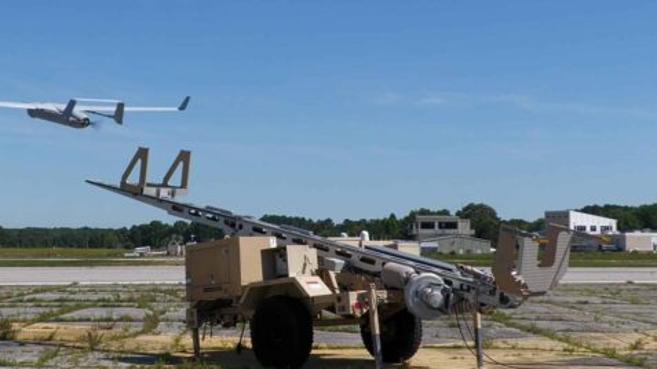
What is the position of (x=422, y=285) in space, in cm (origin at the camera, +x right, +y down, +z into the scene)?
(130, 145, 1317)

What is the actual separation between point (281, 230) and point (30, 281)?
97.4 ft

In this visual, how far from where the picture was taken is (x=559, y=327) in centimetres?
2297

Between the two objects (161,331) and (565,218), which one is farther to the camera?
(161,331)

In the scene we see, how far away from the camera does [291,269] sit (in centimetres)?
1404

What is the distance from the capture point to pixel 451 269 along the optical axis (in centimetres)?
1397

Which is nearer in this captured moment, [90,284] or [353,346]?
[353,346]

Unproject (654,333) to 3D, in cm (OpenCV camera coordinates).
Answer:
(730, 337, 2174)

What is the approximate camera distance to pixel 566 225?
1273cm

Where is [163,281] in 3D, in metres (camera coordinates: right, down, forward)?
(-8.06, 4.78, 42.51)

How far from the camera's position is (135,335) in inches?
751

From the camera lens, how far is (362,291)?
1384 cm

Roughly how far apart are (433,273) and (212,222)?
431 cm

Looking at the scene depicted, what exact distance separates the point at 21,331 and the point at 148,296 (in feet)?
37.3

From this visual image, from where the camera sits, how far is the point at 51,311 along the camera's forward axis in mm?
24285

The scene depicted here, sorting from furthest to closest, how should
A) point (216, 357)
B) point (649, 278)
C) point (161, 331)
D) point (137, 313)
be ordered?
point (649, 278) > point (137, 313) > point (161, 331) > point (216, 357)

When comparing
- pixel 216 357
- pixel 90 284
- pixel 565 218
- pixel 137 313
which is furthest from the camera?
pixel 90 284

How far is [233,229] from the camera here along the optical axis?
1564 cm

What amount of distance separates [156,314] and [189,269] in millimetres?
8948

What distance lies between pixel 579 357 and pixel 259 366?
6047 millimetres

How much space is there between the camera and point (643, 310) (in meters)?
28.9

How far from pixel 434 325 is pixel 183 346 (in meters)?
7.95

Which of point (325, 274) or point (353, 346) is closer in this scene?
point (325, 274)
